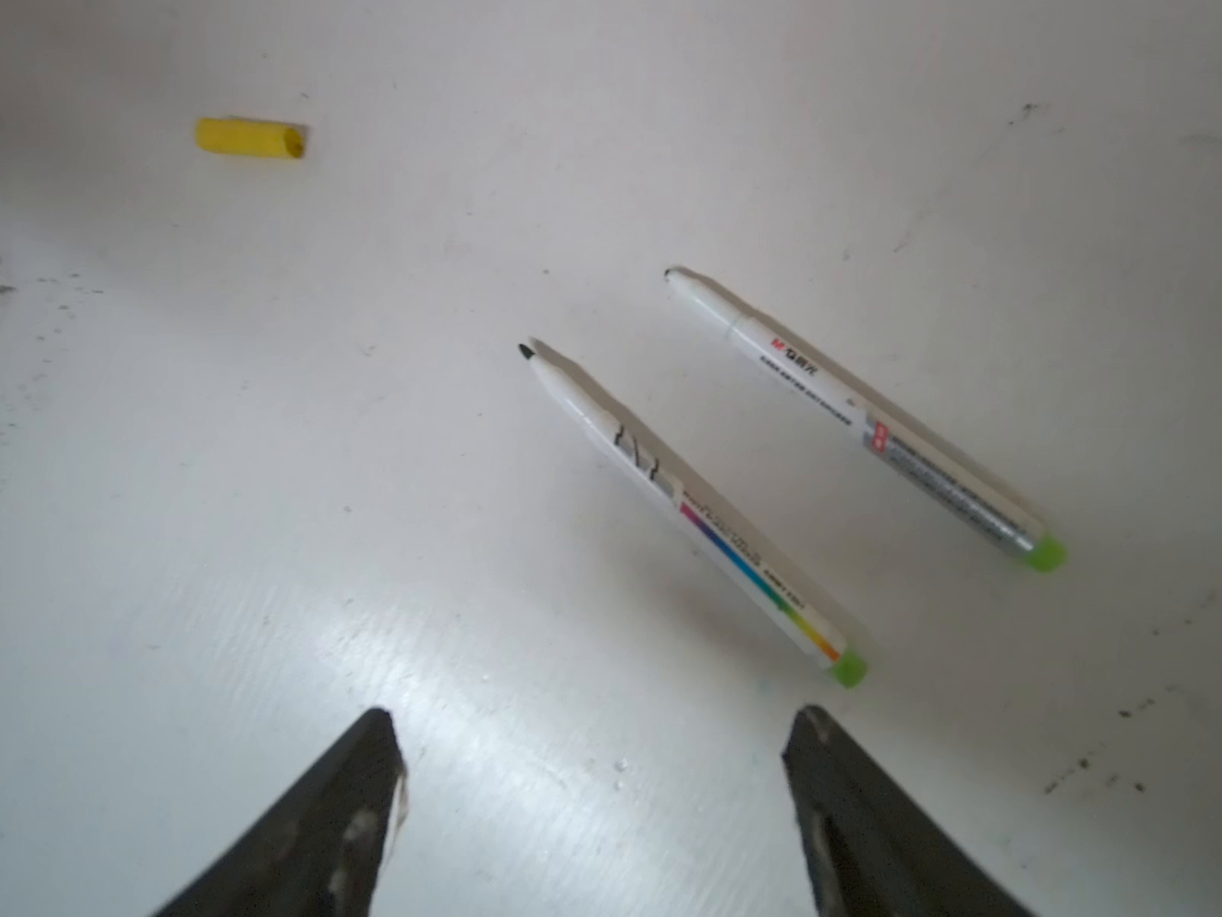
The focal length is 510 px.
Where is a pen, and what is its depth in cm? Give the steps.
Pixel: (713, 533)
Opposite edges: (524, 344), (861, 678)
Size in pixels = sqrt((861 - 524)^2 + (678 - 344)^2) = 474 px
Physical size: about 13.8 cm
Depth = focal length * physical size / size in pixels = 510 * 13.8 / 474 = 14.8 cm
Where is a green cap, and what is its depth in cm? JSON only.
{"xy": [1044, 558], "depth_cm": 13.7}
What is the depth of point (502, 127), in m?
0.19
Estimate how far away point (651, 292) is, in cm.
17.1
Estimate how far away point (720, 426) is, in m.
0.16
